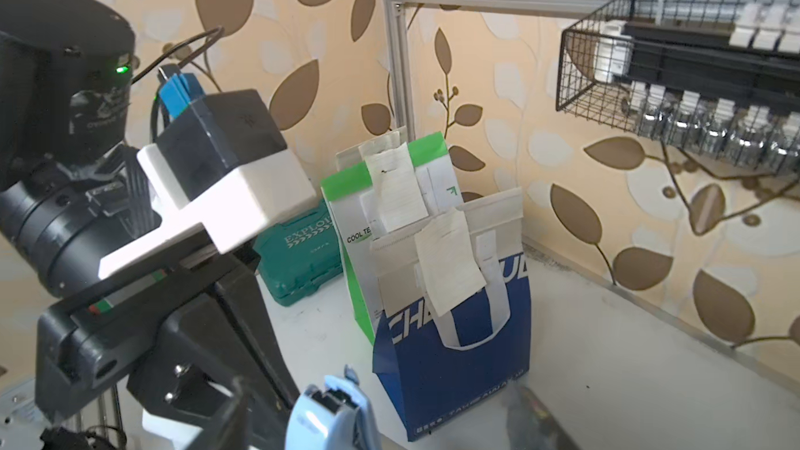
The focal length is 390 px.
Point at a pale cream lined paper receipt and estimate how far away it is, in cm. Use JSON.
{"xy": [450, 268], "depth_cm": 43.7}
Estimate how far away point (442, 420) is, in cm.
49.7
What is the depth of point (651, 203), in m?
0.556
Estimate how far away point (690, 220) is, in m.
0.525
